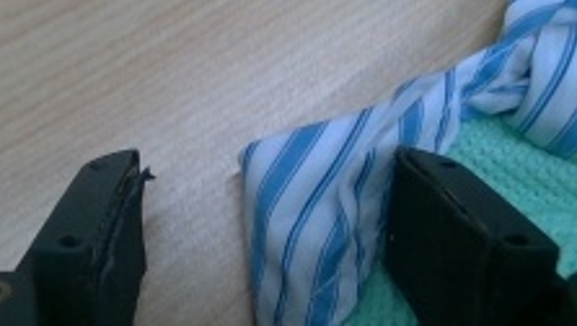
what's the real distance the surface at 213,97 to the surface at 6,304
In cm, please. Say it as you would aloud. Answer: Seven centimetres.
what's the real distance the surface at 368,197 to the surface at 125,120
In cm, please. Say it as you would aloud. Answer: Five centimetres.
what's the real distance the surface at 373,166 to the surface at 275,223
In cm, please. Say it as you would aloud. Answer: Two centimetres.
